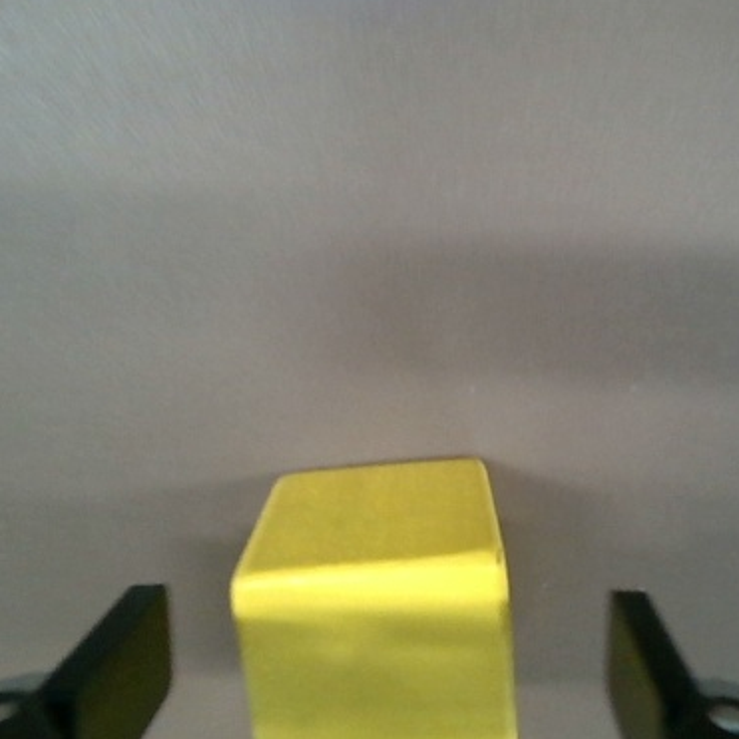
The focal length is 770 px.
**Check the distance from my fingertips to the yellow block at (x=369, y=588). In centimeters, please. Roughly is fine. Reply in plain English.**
Straight-line range from the fingertips to the yellow block at (x=369, y=588): 3 cm.

